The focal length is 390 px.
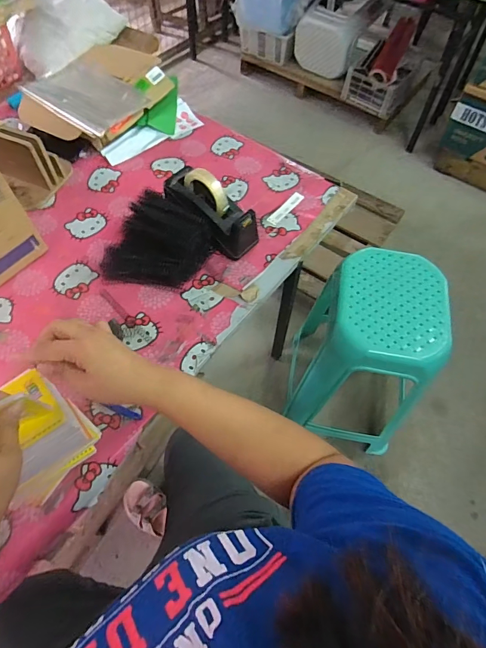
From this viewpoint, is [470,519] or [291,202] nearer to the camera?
[291,202]

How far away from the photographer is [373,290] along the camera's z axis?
0.934 metres

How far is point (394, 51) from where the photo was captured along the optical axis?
6.420 ft

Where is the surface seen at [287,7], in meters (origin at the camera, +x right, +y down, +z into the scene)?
(0.216, -1.558, 1.933)

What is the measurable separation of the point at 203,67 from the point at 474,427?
2400 mm

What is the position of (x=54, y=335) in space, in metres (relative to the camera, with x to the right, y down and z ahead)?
(-0.198, 0.012, 0.406)

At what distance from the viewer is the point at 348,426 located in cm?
145.2

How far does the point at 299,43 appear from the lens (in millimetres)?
2076

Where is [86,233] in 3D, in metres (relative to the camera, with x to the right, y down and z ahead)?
(-0.333, -0.191, 0.827)

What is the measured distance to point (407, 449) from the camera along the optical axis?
130.9cm

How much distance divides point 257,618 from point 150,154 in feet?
3.142

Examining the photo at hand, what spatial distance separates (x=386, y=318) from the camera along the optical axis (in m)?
0.896

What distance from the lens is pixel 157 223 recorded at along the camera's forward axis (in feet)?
2.426

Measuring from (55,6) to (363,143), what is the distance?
4.901ft

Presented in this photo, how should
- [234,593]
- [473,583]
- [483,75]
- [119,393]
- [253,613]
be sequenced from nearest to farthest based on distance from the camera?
[473,583], [253,613], [234,593], [119,393], [483,75]

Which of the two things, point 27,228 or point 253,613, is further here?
point 27,228

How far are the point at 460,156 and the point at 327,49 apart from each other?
2.883ft

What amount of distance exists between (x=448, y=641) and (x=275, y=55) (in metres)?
2.529

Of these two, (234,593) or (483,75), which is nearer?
(234,593)

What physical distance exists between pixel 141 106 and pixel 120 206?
29.1 centimetres

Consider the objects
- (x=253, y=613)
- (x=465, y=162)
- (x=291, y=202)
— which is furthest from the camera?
(x=465, y=162)

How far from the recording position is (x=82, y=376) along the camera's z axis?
0.393m

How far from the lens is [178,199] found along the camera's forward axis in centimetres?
78.3
